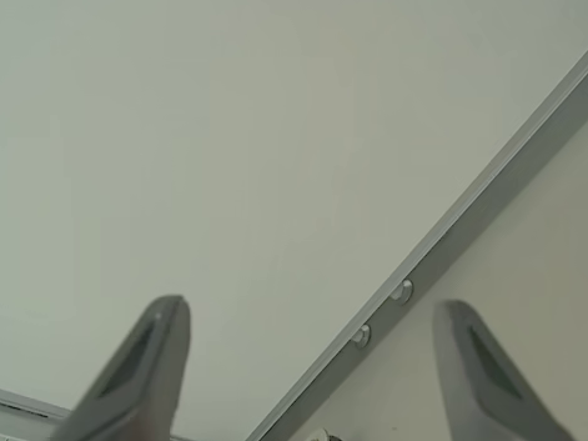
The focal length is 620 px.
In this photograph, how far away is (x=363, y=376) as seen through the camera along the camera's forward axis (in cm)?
90.3

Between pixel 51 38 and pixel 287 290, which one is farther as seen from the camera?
pixel 287 290

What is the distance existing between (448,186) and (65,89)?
445 mm

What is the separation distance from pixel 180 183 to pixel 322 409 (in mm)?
467

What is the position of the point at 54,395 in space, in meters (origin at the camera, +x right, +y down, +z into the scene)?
(-0.347, 0.254, 0.868)

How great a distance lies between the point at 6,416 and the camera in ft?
2.704

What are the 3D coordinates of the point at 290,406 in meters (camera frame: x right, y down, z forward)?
(-0.005, 0.312, 1.005)

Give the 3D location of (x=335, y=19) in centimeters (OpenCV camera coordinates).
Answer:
(4.2, -19.9, 62.3)

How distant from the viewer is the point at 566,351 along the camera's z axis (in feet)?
2.019

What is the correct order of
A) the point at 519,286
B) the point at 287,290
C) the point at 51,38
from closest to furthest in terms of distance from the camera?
the point at 51,38
the point at 519,286
the point at 287,290

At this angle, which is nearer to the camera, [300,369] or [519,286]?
[519,286]

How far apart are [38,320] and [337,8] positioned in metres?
0.535

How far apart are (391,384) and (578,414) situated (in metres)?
0.300

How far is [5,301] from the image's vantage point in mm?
766

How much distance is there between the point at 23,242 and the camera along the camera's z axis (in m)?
0.721

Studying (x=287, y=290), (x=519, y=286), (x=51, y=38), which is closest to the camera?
(x=51, y=38)

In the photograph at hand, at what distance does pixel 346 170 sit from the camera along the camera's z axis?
2.357 ft

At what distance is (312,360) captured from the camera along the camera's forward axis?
886 millimetres

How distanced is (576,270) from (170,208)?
1.494 ft

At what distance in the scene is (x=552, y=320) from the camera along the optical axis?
647 mm

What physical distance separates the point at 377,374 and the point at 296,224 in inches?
10.99

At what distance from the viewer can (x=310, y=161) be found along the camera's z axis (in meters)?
0.706
